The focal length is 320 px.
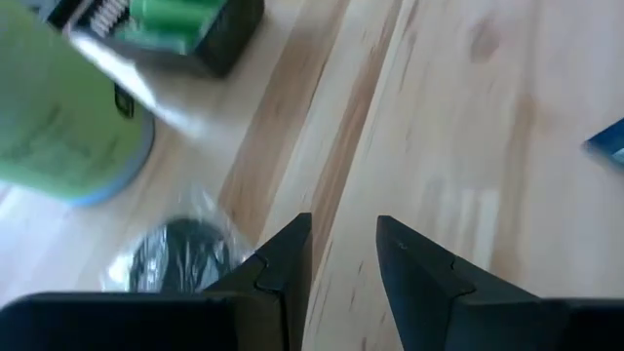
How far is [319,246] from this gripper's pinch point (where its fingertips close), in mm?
87

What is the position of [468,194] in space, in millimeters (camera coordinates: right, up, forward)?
(90, -10, 183)

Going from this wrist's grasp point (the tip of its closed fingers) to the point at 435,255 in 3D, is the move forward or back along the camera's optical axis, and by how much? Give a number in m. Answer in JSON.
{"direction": "back", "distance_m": 0.036}

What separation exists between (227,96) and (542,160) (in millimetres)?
228

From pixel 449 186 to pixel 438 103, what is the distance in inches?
2.36

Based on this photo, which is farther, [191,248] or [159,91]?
[159,91]

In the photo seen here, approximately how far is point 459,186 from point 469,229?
0.085 feet

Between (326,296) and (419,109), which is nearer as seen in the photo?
(326,296)

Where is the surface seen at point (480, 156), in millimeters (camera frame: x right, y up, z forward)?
(100, 13, 190)

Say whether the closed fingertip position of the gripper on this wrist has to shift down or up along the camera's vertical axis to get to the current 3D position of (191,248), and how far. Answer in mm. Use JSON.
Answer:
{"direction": "down", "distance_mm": 28}

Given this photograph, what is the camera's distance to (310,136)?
0.743 feet

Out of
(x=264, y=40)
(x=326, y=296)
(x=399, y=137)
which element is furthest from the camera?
(x=264, y=40)

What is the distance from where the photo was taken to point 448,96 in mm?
212

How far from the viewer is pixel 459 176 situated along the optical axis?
0.618ft

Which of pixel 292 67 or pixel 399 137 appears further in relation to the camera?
pixel 292 67

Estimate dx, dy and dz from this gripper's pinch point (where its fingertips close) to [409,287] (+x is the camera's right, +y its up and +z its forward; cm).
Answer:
(1.3, -0.7, -3.3)

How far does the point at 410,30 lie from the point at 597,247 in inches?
7.25

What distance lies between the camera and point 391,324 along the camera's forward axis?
0.166 m

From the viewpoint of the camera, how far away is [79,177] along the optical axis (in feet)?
0.722

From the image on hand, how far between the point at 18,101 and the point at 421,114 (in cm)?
24.1

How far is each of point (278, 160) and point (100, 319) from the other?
19.3 centimetres

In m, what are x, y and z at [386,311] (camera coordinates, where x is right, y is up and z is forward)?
(0.039, -0.072, 0.169)

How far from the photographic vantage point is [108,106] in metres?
0.232

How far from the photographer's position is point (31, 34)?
0.618ft

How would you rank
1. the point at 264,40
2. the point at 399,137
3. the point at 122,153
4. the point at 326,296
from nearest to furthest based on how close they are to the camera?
1. the point at 326,296
2. the point at 399,137
3. the point at 122,153
4. the point at 264,40

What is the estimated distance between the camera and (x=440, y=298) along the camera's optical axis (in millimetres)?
62

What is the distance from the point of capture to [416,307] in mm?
72
